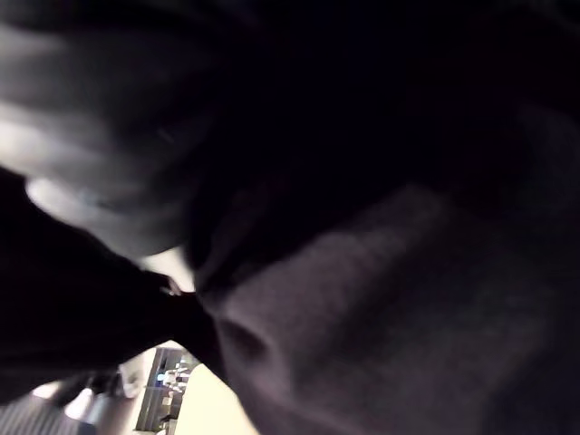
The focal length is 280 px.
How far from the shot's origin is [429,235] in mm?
82

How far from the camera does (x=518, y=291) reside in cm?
8.8

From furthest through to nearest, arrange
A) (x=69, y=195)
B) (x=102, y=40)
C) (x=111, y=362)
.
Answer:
1. (x=111, y=362)
2. (x=69, y=195)
3. (x=102, y=40)

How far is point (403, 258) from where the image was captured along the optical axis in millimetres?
81

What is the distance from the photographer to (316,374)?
79 millimetres

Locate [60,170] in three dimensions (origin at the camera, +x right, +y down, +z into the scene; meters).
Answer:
(-0.051, -0.014, 0.065)

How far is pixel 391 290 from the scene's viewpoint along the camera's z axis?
0.079 metres

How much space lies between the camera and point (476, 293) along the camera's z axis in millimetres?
80

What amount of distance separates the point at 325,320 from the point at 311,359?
0.037 feet

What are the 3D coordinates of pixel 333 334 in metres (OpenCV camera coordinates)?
(0.014, 0.028, 0.079)

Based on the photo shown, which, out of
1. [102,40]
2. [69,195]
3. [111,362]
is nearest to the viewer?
[102,40]

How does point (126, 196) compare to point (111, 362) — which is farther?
point (111, 362)

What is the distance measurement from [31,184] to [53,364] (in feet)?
0.183

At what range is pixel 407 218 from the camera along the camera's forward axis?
0.277 ft

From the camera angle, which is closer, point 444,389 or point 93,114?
point 93,114

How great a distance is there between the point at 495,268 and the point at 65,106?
0.114 meters

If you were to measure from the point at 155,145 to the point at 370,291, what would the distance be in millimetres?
66

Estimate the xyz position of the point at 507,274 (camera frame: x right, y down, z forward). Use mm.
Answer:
(69, 12, 88)

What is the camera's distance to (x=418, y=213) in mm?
85

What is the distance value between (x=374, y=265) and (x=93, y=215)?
79 mm

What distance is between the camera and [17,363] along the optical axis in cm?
8.1

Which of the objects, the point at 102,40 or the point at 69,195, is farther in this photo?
the point at 69,195

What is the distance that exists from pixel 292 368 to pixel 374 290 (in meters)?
0.032
